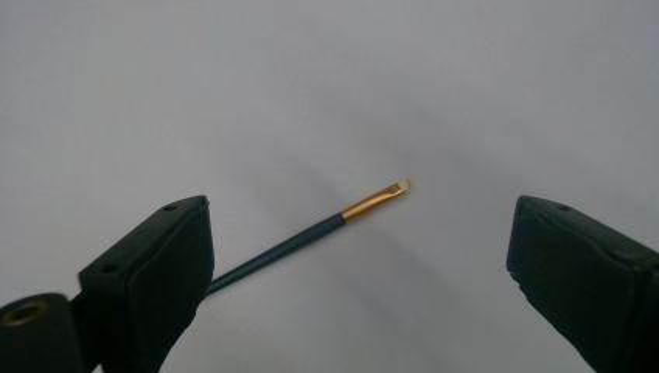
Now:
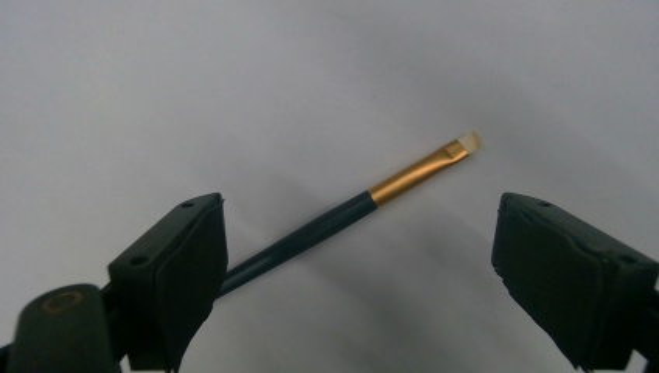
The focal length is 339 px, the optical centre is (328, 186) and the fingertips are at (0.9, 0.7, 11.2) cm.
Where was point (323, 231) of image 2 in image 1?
[308, 238]
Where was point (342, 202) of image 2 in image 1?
[322, 220]
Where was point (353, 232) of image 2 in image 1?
[330, 241]
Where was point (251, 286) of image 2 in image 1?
[240, 285]
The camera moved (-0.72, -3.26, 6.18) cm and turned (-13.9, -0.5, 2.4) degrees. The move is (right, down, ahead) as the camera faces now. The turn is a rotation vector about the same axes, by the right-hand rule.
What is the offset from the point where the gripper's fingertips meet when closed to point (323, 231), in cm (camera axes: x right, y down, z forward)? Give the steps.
Same point in image 1: (308, 238)
Lens distortion: small
Corrected for the turn = (308, 238) rotated by (13.9, 0.5, -2.4) degrees = (312, 156)
Disparity in y = 156 − 231 = -75 px
Pixels from centre = 156 − 186 = -30 px
Depth = (focal length × move down − pixels from centre × move ahead) ÷ disparity = (339 × (-3.26) − (-30) × 6.18) ÷ (-75) = (-1105.14 − (-185.4)) ÷ (-75) = -919.74 ÷ (-75) = 12.3 cm
Right of the camera = (x − centre x) × depth ÷ focal length = (323 − 328) × 12.3 ÷ 339 = -0.2 cm
Down from the camera = (y − centre y) × depth ÷ focal length = (231 − 186) × 12.3 ÷ 339 = 1.6 cm
From the fingertips = (right, down, depth) − fingertips = (-0.2, 1.6, 12.3) − (0.9, 0.7, 11.2) = (-1.1, 0.9, 1.1) cm
Between the fingers? maybe
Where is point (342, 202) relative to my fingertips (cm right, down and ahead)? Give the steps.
Same point in image 1: (322, 220)
Lens distortion: small
Corrected for the turn = (322, 220) rotated by (13.9, 0.5, -2.4) degrees = (325, 138)
Disparity in y = 138 − 202 = -64 px
Pixels from centre = 138 − 186 = -48 px
Depth = (focal length × move down − pixels from centre × move ahead) ÷ disparity = (339 × (-3.26) − (-48) × 6.18) ÷ (-64) = (-1105.14 − (-296.64)) ÷ (-64) = -808.5 ÷ (-64) = 12.6 cm
Right of the camera = (x − centre x) × depth ÷ focal length = (342 − 328) × 12.6 ÷ 339 = 0.5 cm
Down from the camera = (y − centre y) × depth ÷ focal length = (202 − 186) × 12.6 ÷ 339 = 0.6 cm
From the fingertips = (right, down, depth) − fingertips = (0.5, 0.6, 12.6) − (0.9, 0.7, 11.2) = (-0.4, -0.1, 1.4) cm
Between the fingers? maybe
